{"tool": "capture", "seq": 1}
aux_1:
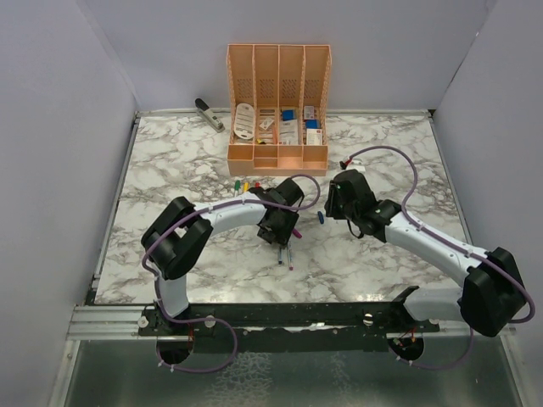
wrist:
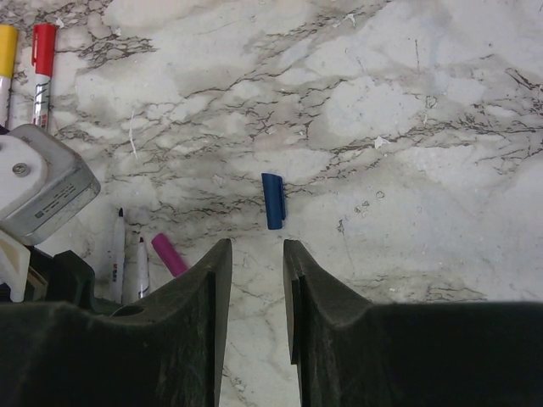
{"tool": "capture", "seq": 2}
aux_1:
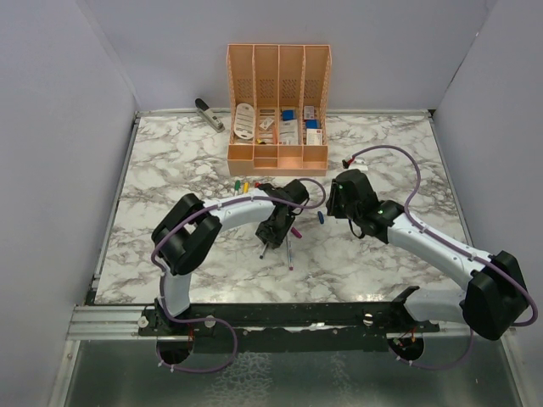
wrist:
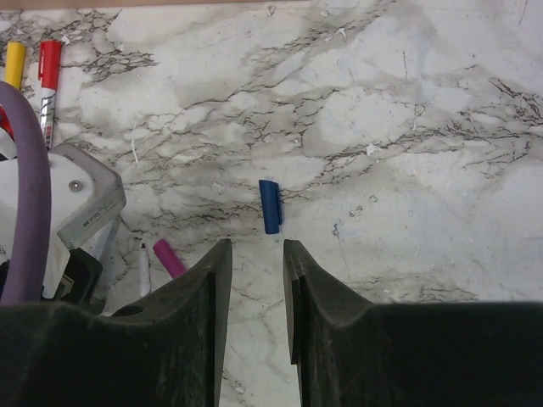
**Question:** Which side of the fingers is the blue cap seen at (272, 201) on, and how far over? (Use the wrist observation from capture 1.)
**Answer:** 8 millimeters to the right

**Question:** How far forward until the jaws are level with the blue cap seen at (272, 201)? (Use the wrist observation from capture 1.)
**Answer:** 76 millimeters

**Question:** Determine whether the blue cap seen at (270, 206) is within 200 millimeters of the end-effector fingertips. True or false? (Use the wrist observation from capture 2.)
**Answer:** true

